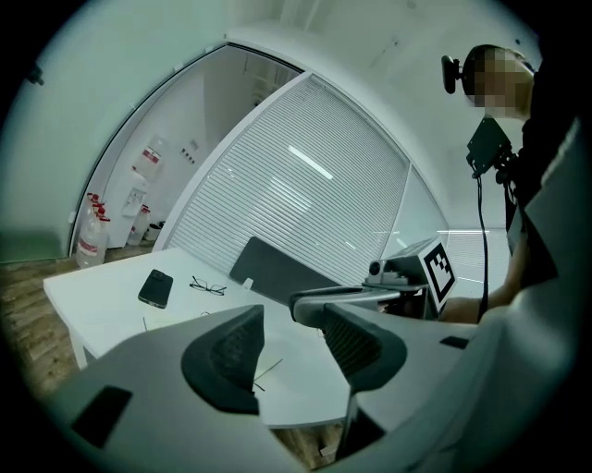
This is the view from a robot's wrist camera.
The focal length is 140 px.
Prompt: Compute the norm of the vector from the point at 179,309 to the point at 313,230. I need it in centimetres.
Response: 69.2

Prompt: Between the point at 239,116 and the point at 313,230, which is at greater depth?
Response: point at 239,116

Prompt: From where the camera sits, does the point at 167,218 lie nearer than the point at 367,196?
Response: yes

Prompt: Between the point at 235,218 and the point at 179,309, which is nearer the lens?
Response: point at 179,309

